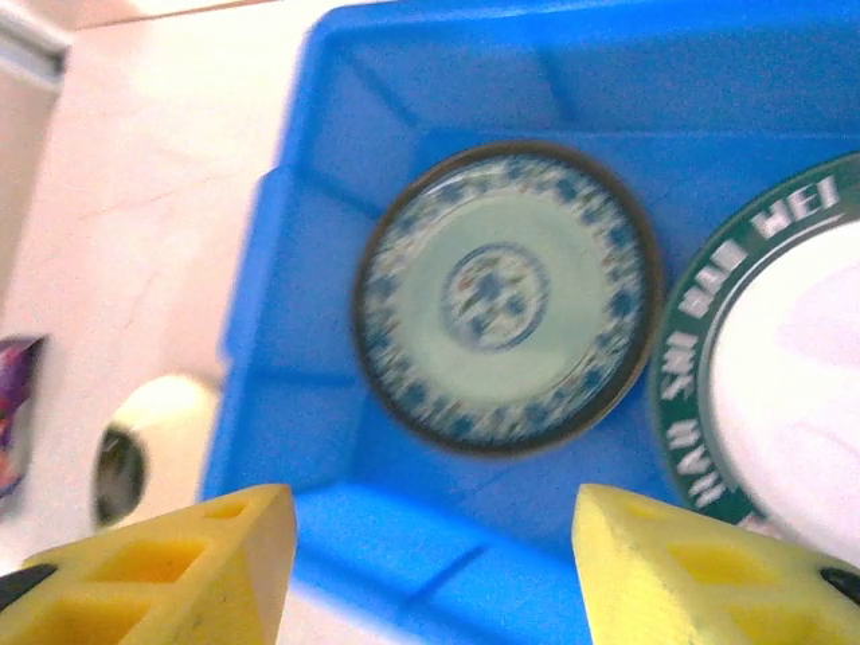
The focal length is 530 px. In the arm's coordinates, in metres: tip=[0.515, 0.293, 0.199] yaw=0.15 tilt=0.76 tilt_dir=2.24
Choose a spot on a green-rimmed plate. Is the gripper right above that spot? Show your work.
Green-rimmed plate: pixel (781, 390)
Spot straight below the gripper: (588, 452)
Gap right in the picture ≈ 0.078 m
Gap up in the picture ≈ 0.028 m
Picture right, in the arm's axes = (cos(yaw), sin(yaw)) = (cos(0.15), sin(0.15)) = (0.989, 0.149)
Picture up, in the arm's axes = (-sin(yaw), cos(yaw)) = (-0.149, 0.989)
Move = gap right * picture right + gap up * picture up = 0.078 * (0.989, 0.149) + 0.028 * (-0.149, 0.989) = (0.073, 0.039) m
Goal = tip + move = (0.515, 0.293) + (0.073, 0.039) = (0.588, 0.332) m
Distance to move = sqrt(0.073^2 + 0.039^2) = 0.083 m
Lined up (within 0.02 m)? 0.083 >= 0.02, so no
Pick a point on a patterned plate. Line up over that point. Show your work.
Patterned plate: pixel (504, 296)
Spot straight below the gripper: (588, 452)
Gap right in the picture ≈ -0.031 m
Gap up in the picture ≈ 0.074 m
Picture right, in the arm's axes = (cos(yaw), sin(yaw)) = (cos(0.15), sin(0.15)) = (0.989, 0.149)
Picture up, in the arm's axes = (-sin(yaw), cos(yaw)) = (-0.149, 0.989)
Move = gap right * picture right + gap up * picture up = -0.031 * (0.989, 0.149) + 0.074 * (-0.149, 0.989) = (-0.042, 0.069) m
Goal = tip + move = (0.515, 0.293) + (-0.042, 0.069) = (0.473, 0.362) m
Distance to move = sqrt((-0.042)^2 + 0.069^2) = 0.081 m
Lined up before moving (within 0.02 m)? 0.081 >= 0.02, so no
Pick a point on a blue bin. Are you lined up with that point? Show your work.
Blue bin: pixel (323, 161)
Spot straight below the gripper: (588, 452)
Gap right in the picture ≈ -0.104 m
Gap up in the picture ≈ 0.134 m
Picture right, in the arm's axes = (cos(yaw), sin(yaw)) = (cos(0.15), sin(0.15)) = (0.989, 0.149)
Picture up, in the arm's axes = (-sin(yaw), cos(yaw)) = (-0.149, 0.989)
Move = gap right * picture right + gap up * picture up = -0.104 * (0.989, 0.149) + 0.134 * (-0.149, 0.989) = (-0.123, 0.117) m
Goal = tip + move = (0.515, 0.293) + (-0.123, 0.117) = (0.392, 0.410) m
Distance to move = sqrt((-0.123)^2 + 0.117^2) = 0.170 m
Lined up (within 0.02 m)? 0.170 >= 0.02, so no
